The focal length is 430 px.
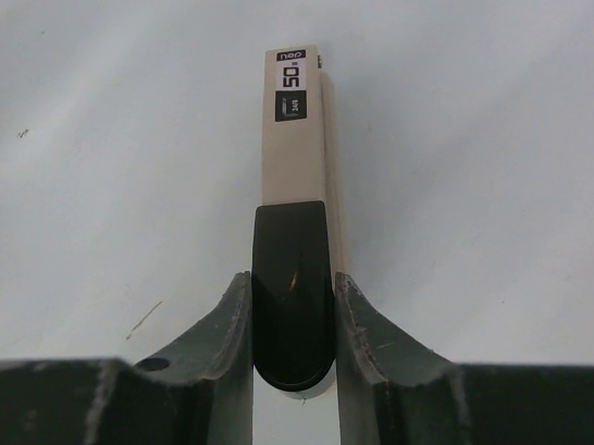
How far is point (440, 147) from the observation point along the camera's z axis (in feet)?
0.644

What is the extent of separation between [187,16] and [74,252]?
0.478 feet

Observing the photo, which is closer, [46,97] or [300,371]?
[300,371]

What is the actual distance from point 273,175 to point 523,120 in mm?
119

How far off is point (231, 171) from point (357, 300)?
0.401ft

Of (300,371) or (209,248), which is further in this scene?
(209,248)

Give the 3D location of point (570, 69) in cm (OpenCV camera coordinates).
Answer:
(12.5, -7.0, 19.3)

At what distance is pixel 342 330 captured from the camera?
0.102 meters

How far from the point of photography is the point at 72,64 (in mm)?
254

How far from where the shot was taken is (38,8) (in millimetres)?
271

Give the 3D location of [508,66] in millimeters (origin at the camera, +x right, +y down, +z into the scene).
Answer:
(99, -73, 199)

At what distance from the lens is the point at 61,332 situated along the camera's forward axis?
0.213m

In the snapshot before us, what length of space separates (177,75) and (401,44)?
0.396 feet

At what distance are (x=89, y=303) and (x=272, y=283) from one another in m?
0.127

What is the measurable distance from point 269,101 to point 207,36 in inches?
3.66

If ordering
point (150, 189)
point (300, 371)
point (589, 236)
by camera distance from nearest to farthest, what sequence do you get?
point (300, 371), point (589, 236), point (150, 189)

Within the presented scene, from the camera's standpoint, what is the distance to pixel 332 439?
175 mm

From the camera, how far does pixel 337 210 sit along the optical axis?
0.192m

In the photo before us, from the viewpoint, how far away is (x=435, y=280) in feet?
0.599

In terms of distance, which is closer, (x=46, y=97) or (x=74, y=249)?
(x=74, y=249)

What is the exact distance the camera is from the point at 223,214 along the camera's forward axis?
211 millimetres

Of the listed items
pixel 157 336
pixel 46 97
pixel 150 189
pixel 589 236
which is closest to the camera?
pixel 589 236

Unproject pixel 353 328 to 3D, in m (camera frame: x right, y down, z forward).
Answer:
(0.012, 0.023, 0.094)
